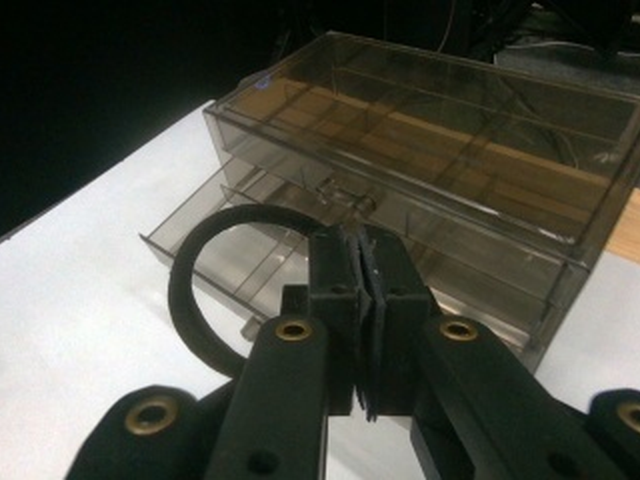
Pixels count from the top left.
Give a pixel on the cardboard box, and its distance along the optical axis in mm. not in frame
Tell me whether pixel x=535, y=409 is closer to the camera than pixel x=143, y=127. yes
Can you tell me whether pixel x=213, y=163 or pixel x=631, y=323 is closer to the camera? pixel x=631, y=323
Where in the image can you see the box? x=443, y=129
